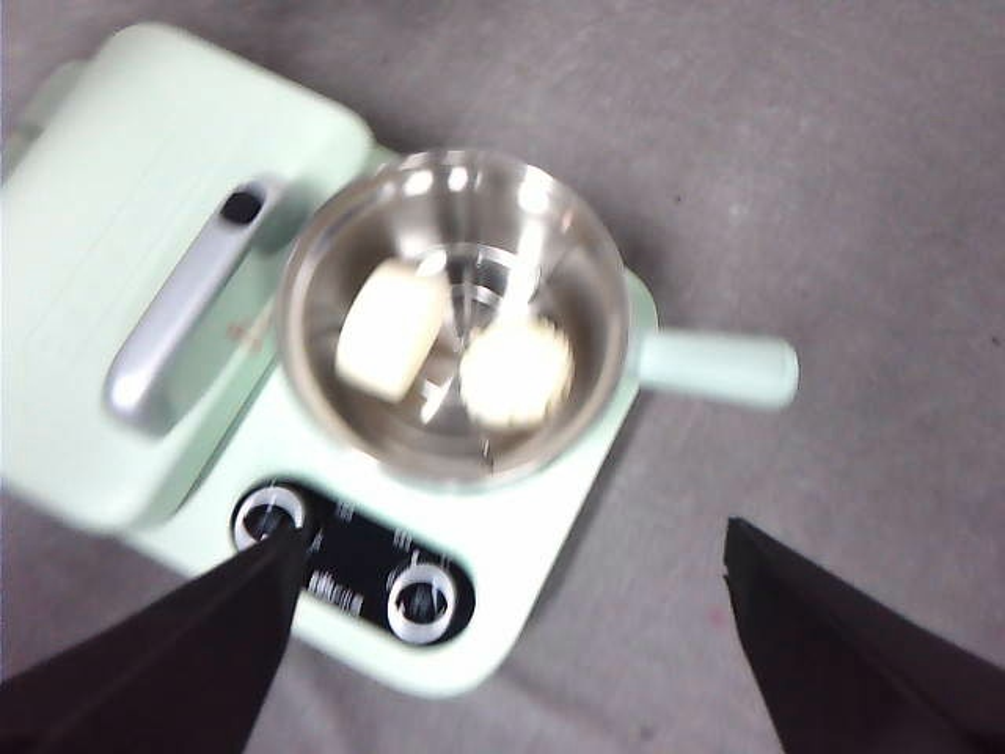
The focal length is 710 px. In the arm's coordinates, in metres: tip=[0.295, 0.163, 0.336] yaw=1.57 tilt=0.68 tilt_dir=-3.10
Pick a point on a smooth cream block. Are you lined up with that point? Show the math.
Smooth cream block: at (387, 327)
Where the gripper would land if it went straight down: (525, 582)
Error right in the picture ≈ -0.062 m
Error up in the picture ≈ 0.106 m
Picture right, in the arm's axes = (cos(yaw), sin(yaw)) = (cos(1.57), sin(1.57)) = (0.001, 1.000)
Picture up, in the arm's axes = (-sin(yaw), cos(yaw)) = (-1.000, 0.001)
Move = error right × picture right + error up × picture up = -0.062 × (0.001, 1.000) + 0.106 × (-1.000, 0.001) = (-0.106, -0.062) m
New position = tip + move = (0.295, 0.163) + (-0.106, -0.062) = (0.189, 0.101) m
Length of the move = √((-0.106)² + (-0.062)²) = 0.123 m
Lined up (within 0.02 m)? 0.123 ≥ 0.02, so no
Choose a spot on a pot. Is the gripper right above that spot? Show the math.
Pot: at (451, 316)
Where the gripper would land if it went straight down: (525, 582)
Error right in the picture ≈ -0.037 m
Error up in the picture ≈ 0.120 m
Picture right, in the arm's axes = (cos(yaw), sin(yaw)) = (cos(1.57), sin(1.57)) = (0.001, 1.000)
Picture up, in the arm's axes = (-sin(yaw), cos(yaw)) = (-1.000, 0.001)
Move = error right × picture right + error up × picture up = -0.037 × (0.001, 1.000) + 0.120 × (-1.000, 0.001) = (-0.120, -0.037) m
New position = tip + move = (0.295, 0.163) + (-0.120, -0.037) = (0.175, 0.126) m
Length of the move = √((-0.120)² + (-0.037)²) = 0.126 m
Lined up (within 0.02 m)? 0.126 ≥ 0.02, so no
